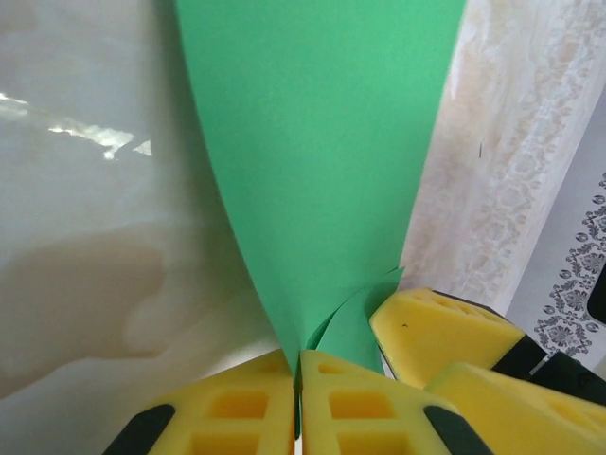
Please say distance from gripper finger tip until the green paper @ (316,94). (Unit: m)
Approx. 0.066 metres.
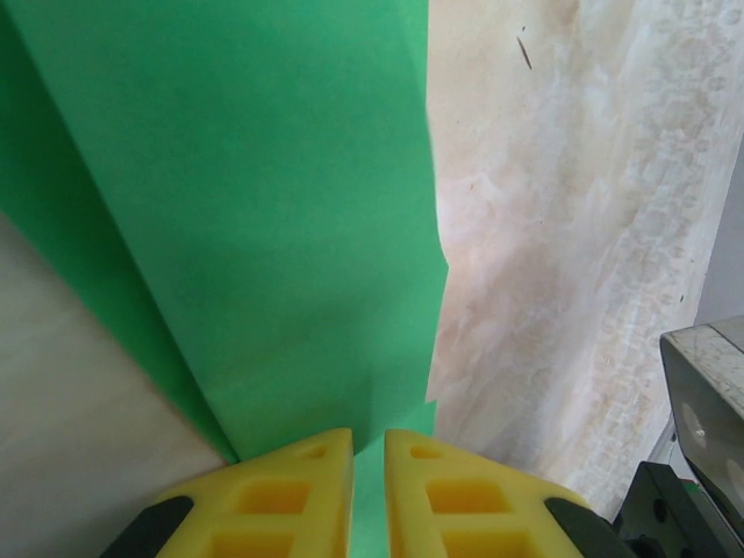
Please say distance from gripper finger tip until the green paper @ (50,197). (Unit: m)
Approx. 0.071 metres.
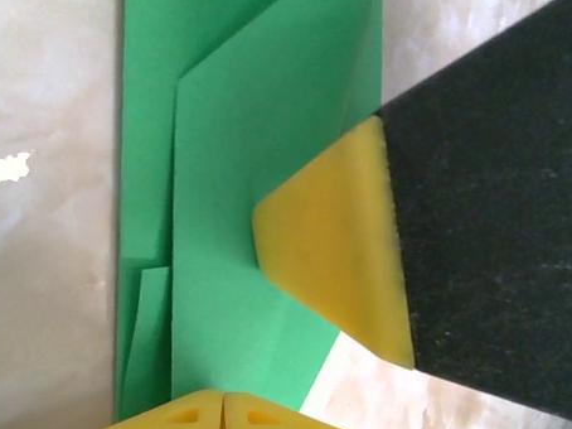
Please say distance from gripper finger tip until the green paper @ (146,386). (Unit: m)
Approx. 0.016 metres.
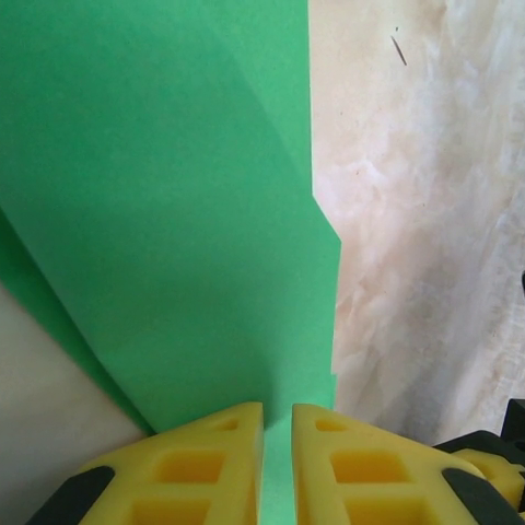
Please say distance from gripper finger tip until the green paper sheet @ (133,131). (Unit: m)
Approx. 0.066 metres.
